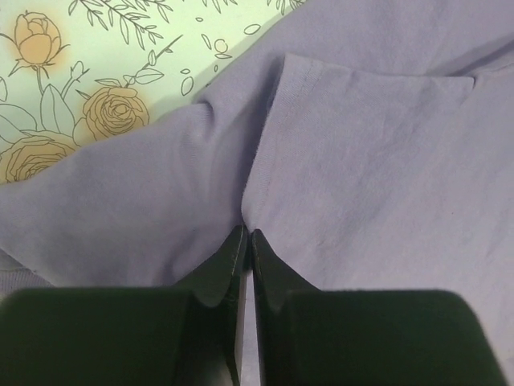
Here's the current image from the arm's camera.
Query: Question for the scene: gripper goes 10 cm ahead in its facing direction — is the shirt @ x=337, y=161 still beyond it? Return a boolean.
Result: false
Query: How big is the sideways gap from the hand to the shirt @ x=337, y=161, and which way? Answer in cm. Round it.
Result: Roughly 5 cm to the right.
